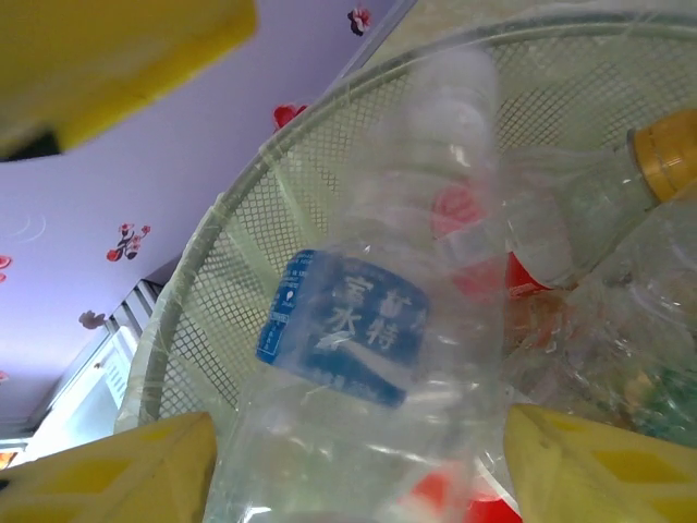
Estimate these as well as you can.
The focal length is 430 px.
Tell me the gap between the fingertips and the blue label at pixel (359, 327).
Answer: 54 millimetres
